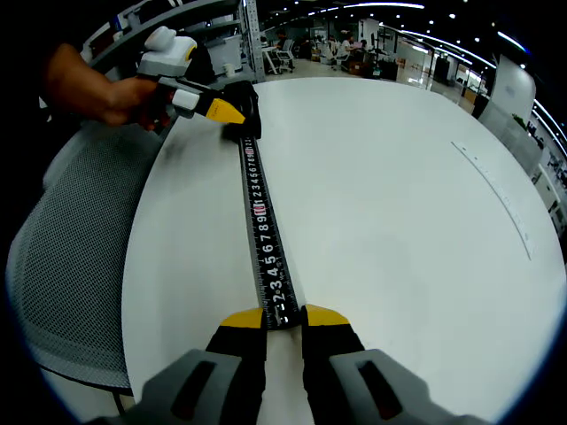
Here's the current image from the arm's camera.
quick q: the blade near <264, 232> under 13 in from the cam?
yes
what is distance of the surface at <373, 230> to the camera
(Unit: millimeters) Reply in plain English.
Seen from the camera, the surface at <373, 230> lies at a depth of 160 mm.
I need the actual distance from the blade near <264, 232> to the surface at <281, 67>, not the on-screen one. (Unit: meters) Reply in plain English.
In the real scene, the blade near <264, 232> and the surface at <281, 67> are separated by 4.583 m, point to point.
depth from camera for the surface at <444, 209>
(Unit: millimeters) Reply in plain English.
The camera sees the surface at <444, 209> at a depth of 165 mm.
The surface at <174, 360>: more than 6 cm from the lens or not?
yes
